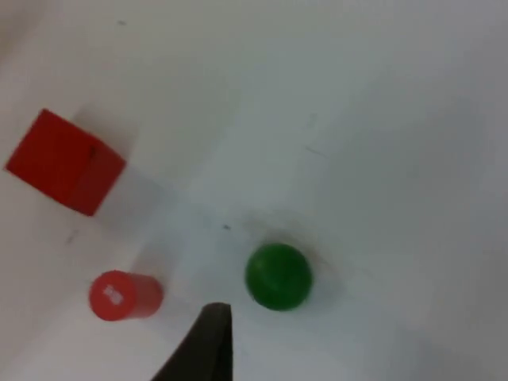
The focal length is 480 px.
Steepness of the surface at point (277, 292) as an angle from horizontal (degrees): 38
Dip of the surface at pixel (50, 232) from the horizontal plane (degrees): 0
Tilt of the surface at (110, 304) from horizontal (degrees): 4
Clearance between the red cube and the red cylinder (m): 0.058
